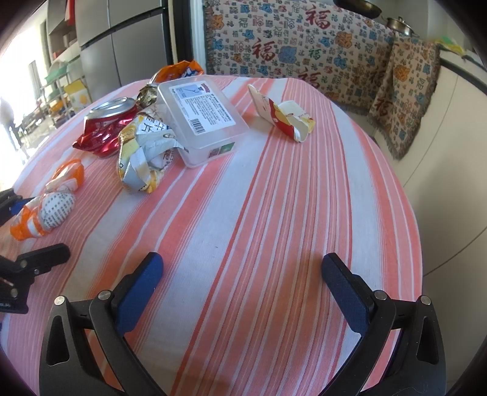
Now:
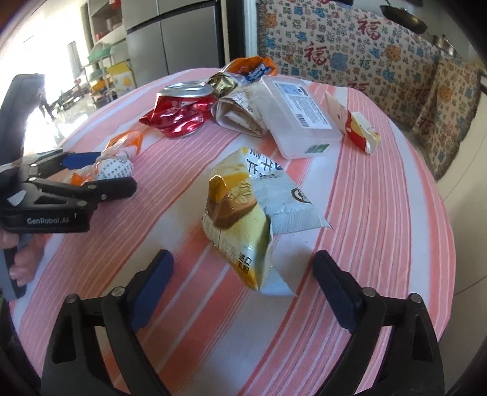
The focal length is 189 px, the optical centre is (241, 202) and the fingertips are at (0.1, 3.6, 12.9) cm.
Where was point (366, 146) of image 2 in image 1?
[295, 133]
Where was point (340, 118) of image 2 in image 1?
[265, 109]
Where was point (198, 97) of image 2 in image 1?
[118, 114]
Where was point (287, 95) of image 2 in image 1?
[184, 100]
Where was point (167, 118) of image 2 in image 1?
[96, 139]
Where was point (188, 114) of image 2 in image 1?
[114, 132]
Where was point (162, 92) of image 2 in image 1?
[89, 115]
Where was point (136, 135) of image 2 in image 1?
[74, 167]
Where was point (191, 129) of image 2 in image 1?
[118, 145]
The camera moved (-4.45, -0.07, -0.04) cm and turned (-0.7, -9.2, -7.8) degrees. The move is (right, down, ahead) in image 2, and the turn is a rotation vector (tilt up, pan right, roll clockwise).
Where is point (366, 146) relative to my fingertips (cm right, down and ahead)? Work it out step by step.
In image 1: (295, 133)
Lens distortion: too large to triangulate
Estimated depth: about 16.4 cm
Right of the camera: about 13.5 cm
Down from the camera: about -6.1 cm
Offset = (right, down, depth) - fingertips = (13.5, -6.1, 16.4) - (0.1, 3.6, 12.9) = (13.4, -9.7, 3.5) cm
Is that point where the fingertips would close? no
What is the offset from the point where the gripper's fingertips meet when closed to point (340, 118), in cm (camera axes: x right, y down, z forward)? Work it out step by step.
In image 1: (265, 109)
Lens distortion: too large to triangulate
Estimated depth: about 18.2 cm
Right of the camera: about 11.5 cm
Down from the camera: about -9.9 cm
Offset = (right, down, depth) - fingertips = (11.5, -9.9, 18.2) - (0.1, 3.6, 12.9) = (11.4, -13.5, 5.3) cm
Is that point where the fingertips would close? no
